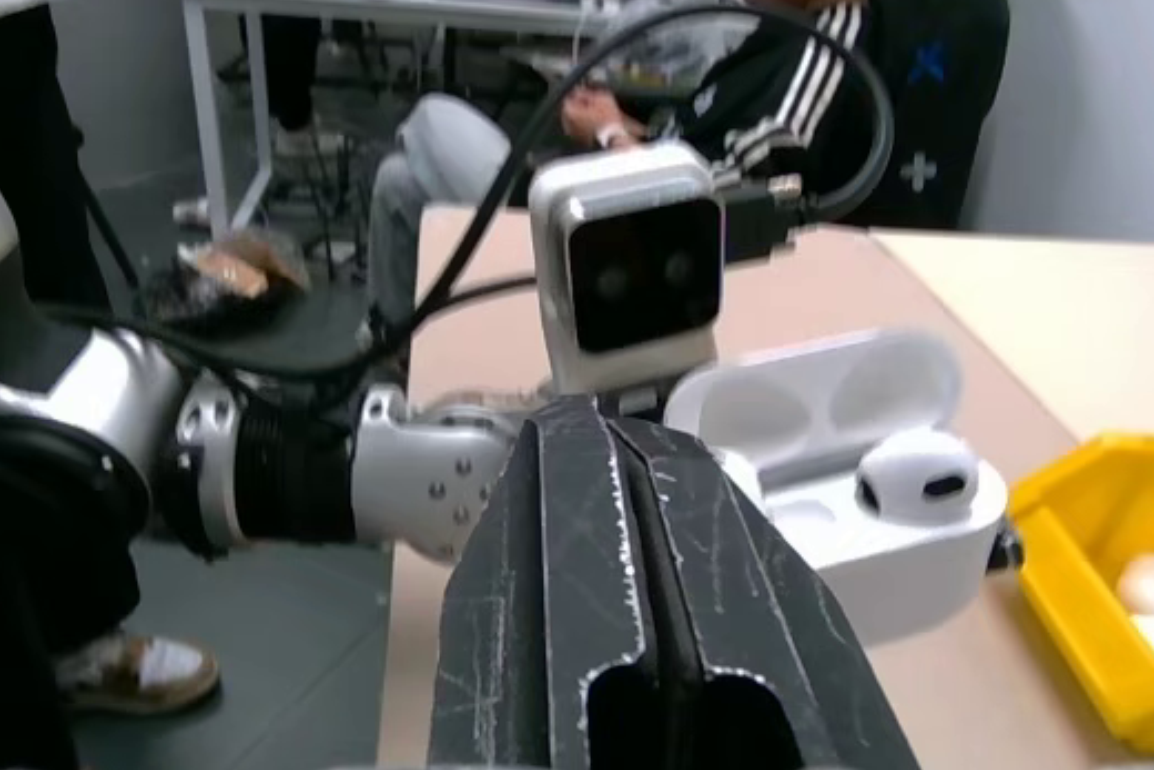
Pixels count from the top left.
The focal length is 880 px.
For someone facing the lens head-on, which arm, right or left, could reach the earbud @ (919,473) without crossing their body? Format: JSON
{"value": "left"}
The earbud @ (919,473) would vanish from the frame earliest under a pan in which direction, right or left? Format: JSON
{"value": "left"}
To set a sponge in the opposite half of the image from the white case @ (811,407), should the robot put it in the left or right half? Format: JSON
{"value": "left"}
